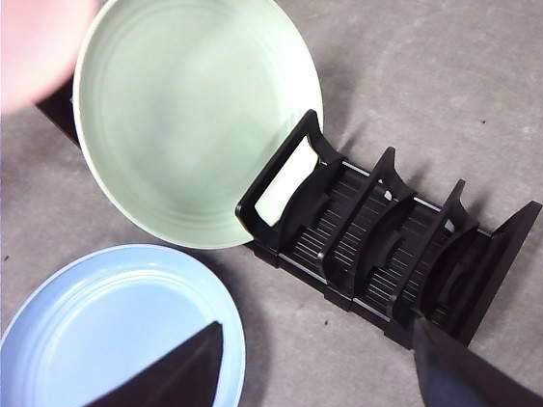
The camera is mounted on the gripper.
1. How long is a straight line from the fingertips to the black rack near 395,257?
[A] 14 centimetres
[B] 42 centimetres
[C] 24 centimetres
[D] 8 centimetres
C
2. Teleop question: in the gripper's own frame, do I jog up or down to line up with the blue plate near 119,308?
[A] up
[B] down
B
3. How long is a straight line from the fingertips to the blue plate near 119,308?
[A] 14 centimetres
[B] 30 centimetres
B
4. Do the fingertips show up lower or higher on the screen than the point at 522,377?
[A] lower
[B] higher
B
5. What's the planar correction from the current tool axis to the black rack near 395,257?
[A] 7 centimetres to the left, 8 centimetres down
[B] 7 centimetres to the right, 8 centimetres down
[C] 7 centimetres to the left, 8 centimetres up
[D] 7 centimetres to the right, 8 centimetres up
B
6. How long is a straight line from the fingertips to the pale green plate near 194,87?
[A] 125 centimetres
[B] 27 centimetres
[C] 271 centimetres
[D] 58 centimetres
B
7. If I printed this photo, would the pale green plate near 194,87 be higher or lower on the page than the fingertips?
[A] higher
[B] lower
A
